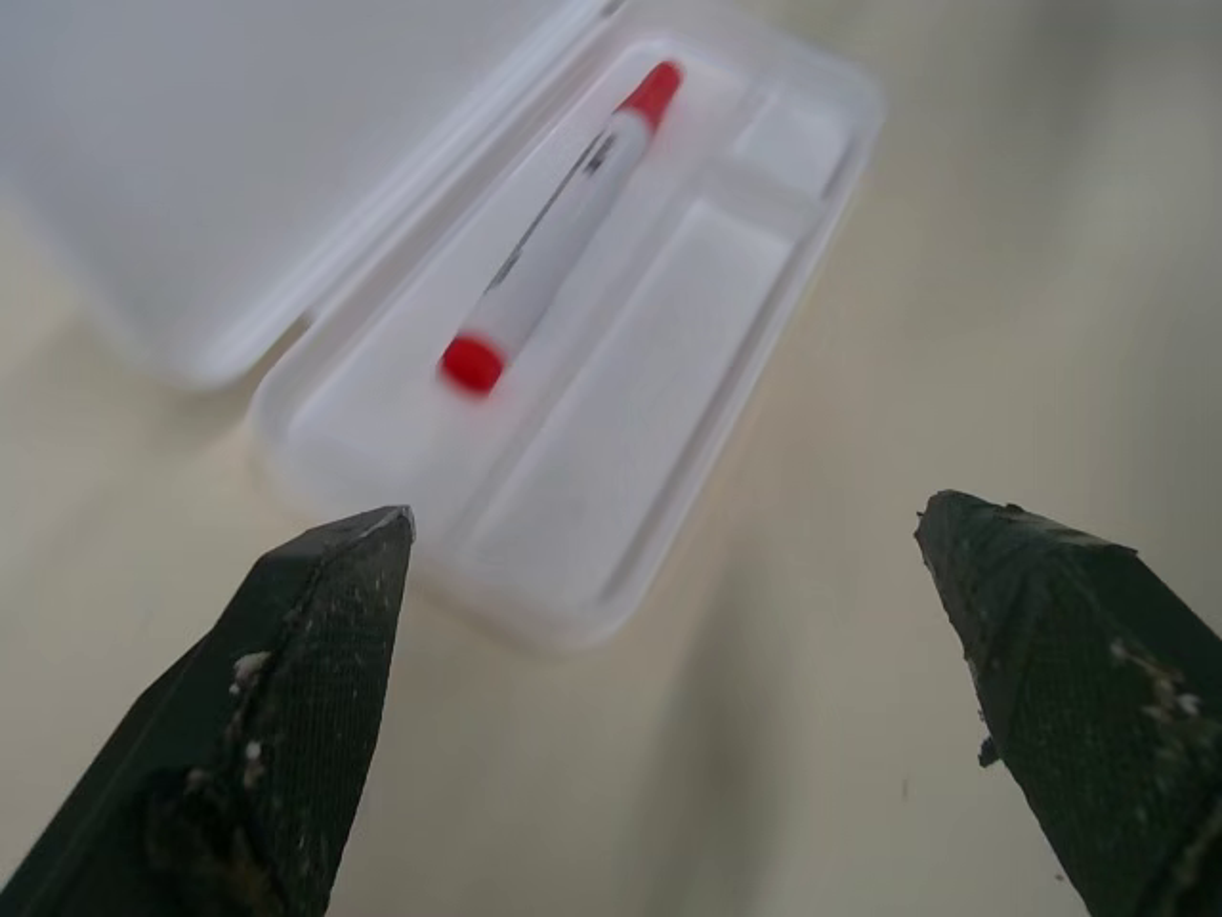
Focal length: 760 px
how wide the marker seen at (524, 287) is?
=> About 1.6 centimetres.
